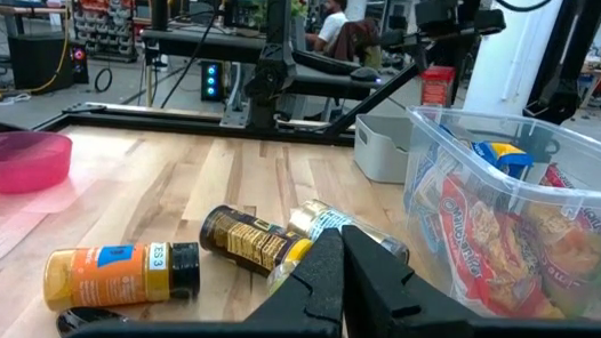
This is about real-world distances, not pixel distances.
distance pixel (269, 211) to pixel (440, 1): 0.406 meters.
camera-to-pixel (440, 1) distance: 0.559 meters.
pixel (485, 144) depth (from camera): 0.414 meters.
